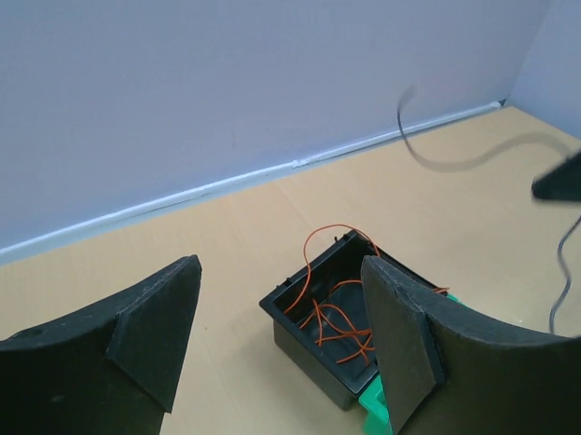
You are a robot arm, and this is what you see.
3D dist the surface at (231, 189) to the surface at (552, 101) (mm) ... 685
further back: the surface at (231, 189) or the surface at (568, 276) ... surface at (231, 189)
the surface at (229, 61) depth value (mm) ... 476
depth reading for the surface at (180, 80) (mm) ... 461
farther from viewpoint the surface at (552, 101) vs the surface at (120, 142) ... surface at (552, 101)
